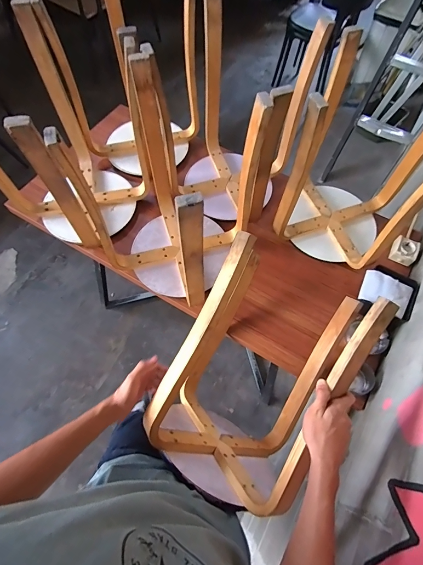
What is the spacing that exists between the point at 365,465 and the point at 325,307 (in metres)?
0.36

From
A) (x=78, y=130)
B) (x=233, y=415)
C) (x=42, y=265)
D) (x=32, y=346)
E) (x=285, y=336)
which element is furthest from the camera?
(x=42, y=265)

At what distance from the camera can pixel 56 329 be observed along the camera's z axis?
1.58 metres

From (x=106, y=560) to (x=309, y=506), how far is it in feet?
0.99

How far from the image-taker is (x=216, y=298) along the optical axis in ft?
1.78

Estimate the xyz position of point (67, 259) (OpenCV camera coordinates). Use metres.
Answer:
(-0.826, -0.133, 1.751)

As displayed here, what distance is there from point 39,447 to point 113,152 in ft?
3.10

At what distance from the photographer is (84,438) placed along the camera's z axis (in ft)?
1.67

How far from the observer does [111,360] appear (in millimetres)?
1505

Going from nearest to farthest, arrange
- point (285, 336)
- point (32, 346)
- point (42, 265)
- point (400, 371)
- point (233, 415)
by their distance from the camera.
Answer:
point (400, 371), point (285, 336), point (233, 415), point (32, 346), point (42, 265)

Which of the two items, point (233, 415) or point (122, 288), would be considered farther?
point (122, 288)

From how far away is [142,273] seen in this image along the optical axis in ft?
2.84

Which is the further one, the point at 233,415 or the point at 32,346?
the point at 32,346

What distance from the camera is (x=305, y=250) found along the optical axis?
2.996 ft

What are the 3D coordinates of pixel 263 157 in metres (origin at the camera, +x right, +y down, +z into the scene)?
(0.119, -0.287, 0.701)

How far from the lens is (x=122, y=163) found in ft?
3.64

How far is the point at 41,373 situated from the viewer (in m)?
1.48

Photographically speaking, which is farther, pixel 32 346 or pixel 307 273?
pixel 32 346

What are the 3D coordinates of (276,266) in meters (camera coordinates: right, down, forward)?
(0.188, -0.046, 0.880)

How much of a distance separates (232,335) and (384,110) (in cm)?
241.2

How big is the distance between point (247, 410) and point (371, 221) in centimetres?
95.4

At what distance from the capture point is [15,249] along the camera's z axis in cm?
174.9

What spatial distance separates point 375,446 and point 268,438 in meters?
0.24
